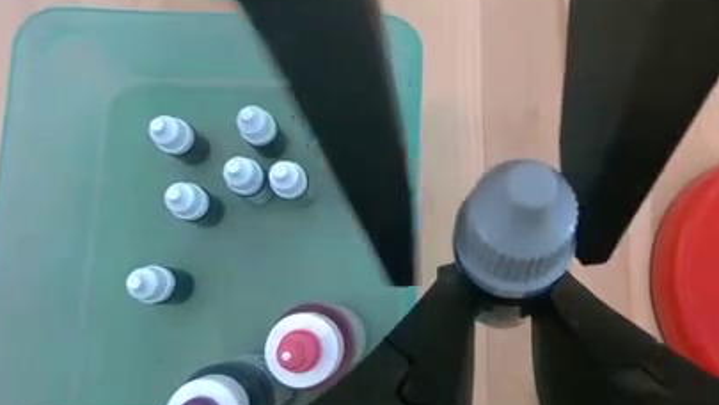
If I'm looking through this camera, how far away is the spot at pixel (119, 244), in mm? 331 millimeters
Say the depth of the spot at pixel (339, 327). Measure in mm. 230 millimeters
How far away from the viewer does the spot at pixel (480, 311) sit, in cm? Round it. 9 centimeters
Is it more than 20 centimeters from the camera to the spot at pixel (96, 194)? Yep
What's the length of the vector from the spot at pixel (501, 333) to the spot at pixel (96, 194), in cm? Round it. 23 centimeters
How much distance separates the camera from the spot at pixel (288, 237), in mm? 324 millimeters
